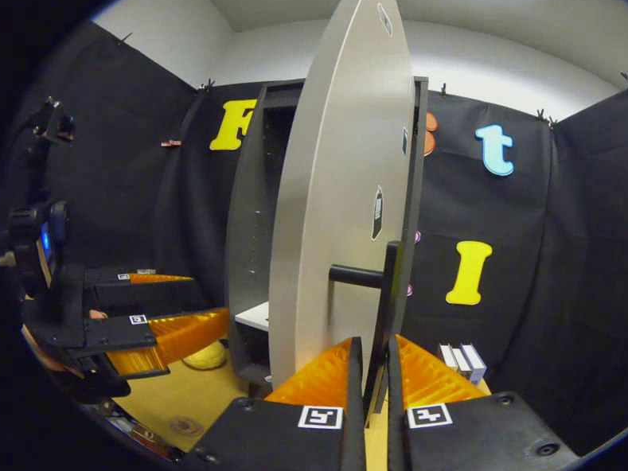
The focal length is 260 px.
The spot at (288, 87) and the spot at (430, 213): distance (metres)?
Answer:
0.707
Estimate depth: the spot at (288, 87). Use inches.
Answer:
20.8
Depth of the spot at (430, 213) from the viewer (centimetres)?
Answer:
89.1
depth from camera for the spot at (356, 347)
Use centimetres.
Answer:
12.5
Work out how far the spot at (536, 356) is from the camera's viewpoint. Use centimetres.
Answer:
64.4
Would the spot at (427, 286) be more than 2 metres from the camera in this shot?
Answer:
no
